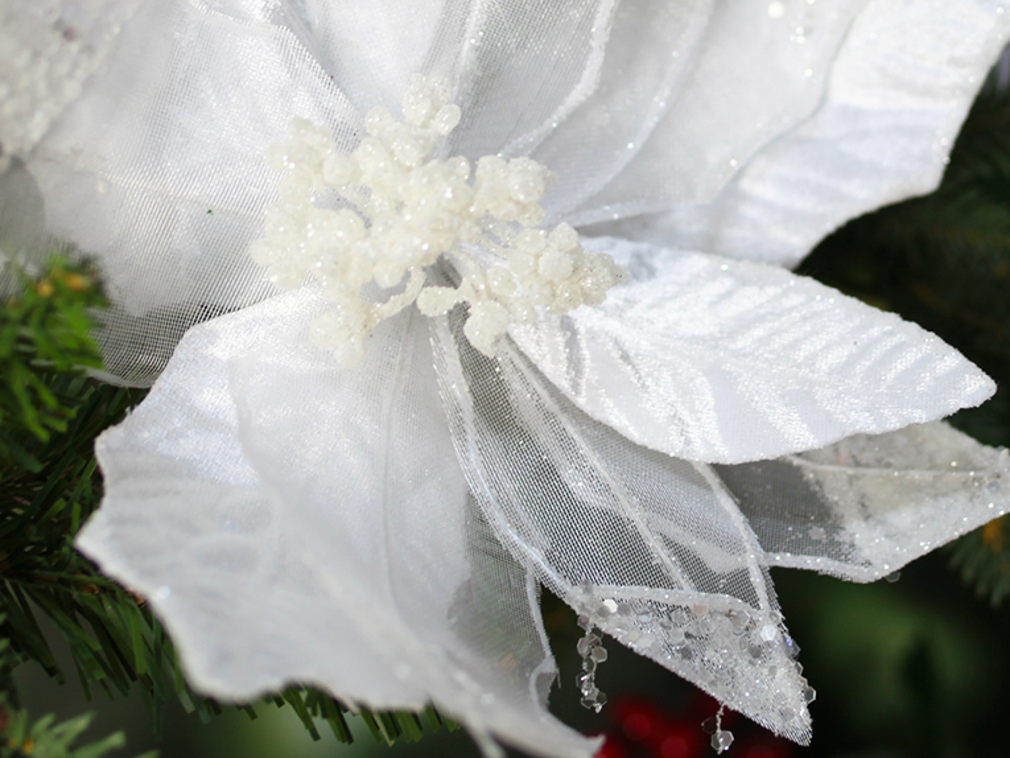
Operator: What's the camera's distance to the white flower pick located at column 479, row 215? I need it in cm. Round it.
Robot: roughly 27 cm
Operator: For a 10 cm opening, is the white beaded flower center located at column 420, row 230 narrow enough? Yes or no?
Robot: yes
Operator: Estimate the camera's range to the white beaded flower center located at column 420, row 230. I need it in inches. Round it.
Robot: roughly 10 in
